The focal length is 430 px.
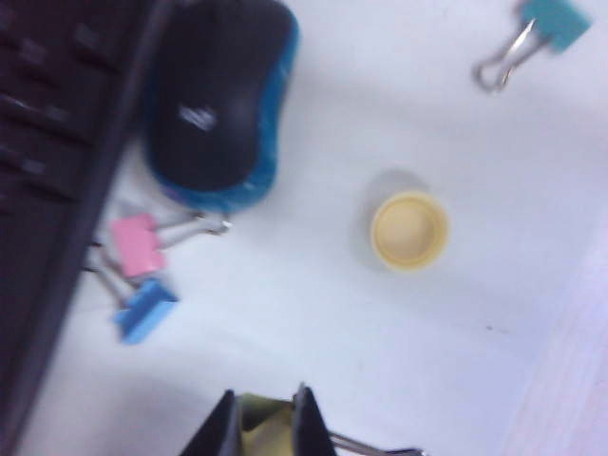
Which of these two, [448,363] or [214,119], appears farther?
[448,363]

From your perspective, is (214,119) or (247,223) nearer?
(214,119)

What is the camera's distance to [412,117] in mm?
190

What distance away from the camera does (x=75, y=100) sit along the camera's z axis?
7.05 inches

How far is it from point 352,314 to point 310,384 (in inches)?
1.38

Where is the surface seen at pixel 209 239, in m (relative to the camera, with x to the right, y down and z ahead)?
(-0.046, 0.005, 0.193)

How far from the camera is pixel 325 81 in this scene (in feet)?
0.637

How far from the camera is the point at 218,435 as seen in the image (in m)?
0.079

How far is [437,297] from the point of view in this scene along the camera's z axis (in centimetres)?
18.4

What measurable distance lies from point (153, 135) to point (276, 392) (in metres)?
0.118

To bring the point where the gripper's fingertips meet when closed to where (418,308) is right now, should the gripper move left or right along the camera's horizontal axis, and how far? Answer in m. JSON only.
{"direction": "right", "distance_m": 0.055}

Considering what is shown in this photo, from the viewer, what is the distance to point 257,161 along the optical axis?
16.7cm

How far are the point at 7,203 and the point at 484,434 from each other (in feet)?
0.715

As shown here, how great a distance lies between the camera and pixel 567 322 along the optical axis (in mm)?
180

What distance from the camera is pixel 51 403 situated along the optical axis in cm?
19.3

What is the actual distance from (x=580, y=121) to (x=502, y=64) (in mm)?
41

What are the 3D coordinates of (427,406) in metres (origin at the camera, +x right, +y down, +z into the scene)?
(0.049, 0.074, 0.182)

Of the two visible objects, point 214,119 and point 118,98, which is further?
point 118,98

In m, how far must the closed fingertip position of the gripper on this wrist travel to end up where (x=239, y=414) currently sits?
0.007

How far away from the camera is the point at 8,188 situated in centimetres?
17.7

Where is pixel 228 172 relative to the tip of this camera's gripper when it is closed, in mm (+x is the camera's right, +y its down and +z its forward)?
(-23, -60, 70)

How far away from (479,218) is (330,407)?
0.103 m

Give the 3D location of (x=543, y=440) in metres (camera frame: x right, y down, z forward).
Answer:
(0.095, 0.087, 0.177)

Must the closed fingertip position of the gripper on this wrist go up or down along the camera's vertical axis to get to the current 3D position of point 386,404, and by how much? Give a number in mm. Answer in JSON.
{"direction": "down", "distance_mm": 36}

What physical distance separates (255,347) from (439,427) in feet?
0.276
